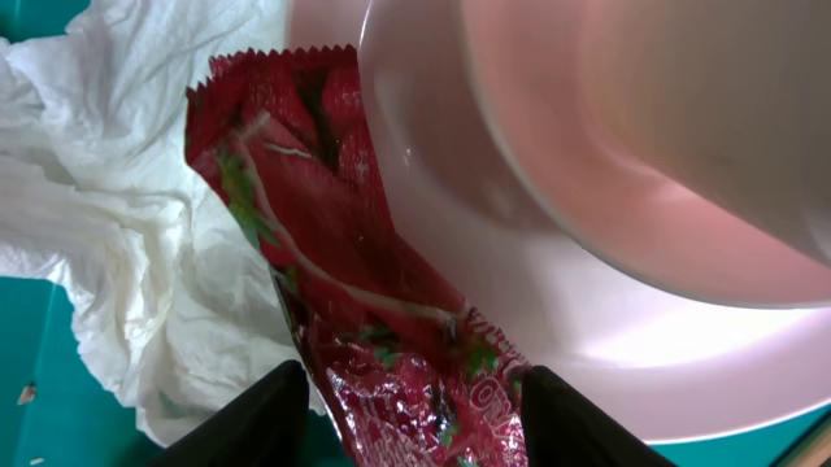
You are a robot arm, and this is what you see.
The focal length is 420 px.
what side of the gripper is the white napkin near column 120, row 228 on, horizontally speaking, in this image?
A. right
B. left
Answer:
B
Moving the red foil wrapper near column 417, row 367 toward the white napkin near column 120, row 228: up or down, as seen in the picture?
A. up
B. down
Answer:
A
Determine if the red foil wrapper near column 417, row 367 sits right or left of the white napkin near column 120, row 228 in the picture.
A. left
B. right
Answer:
B
